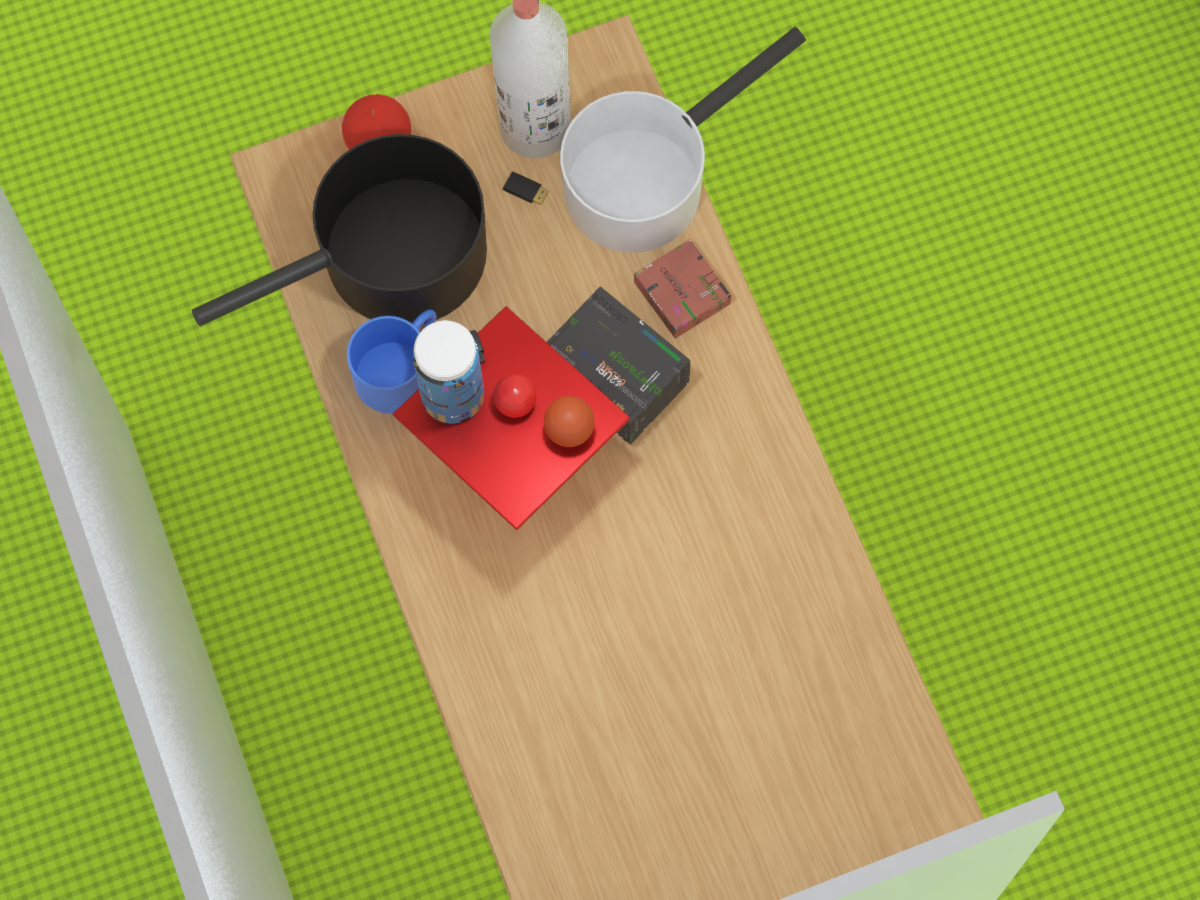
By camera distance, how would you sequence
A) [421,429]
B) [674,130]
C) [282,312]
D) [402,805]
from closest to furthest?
[421,429] < [674,130] < [402,805] < [282,312]

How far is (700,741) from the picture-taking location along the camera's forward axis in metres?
2.986

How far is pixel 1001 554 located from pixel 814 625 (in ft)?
2.863

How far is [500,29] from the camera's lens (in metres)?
2.999

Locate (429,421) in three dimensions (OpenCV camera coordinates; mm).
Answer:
(-192, -32, 2981)

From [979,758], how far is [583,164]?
1.086 metres

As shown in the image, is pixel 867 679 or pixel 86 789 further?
pixel 86 789

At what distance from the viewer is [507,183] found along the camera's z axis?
10.529 ft

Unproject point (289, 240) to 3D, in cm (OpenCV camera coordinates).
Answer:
(-37.4, -25.2, 319.6)

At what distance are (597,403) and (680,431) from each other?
0.524ft

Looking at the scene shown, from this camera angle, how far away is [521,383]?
2.946 m

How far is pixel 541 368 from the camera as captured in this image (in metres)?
3.001

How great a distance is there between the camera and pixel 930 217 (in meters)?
4.011

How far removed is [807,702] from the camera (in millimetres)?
2999

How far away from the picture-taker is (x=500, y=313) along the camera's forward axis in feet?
9.921

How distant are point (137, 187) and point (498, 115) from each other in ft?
3.381

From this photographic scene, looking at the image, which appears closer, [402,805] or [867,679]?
[867,679]
